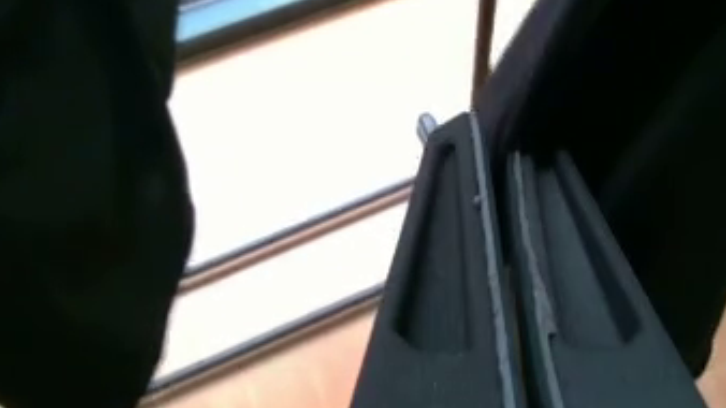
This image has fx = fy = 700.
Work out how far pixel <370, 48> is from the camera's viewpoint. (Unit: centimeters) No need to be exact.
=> 134 centimeters.
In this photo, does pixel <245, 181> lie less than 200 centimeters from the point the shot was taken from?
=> Yes.
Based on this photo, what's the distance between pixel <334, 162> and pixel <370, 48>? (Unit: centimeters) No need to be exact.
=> 25 centimeters.
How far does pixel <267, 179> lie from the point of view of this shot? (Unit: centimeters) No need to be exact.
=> 125 centimeters.
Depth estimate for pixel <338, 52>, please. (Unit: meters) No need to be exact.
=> 1.33 meters.
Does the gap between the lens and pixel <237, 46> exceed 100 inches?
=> No.
